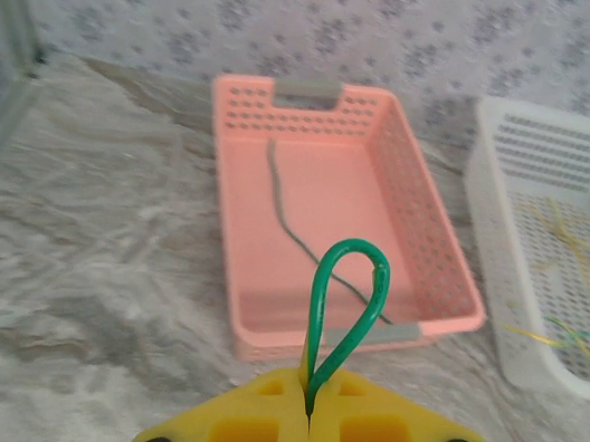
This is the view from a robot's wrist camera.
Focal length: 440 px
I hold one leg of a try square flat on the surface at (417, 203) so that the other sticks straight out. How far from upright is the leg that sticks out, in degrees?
86
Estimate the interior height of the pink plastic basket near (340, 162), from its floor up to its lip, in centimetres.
8.1
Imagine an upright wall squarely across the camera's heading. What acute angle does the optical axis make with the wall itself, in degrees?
38
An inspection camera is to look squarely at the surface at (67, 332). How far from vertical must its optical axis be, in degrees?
0
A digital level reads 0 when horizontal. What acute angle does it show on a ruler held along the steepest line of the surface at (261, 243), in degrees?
0
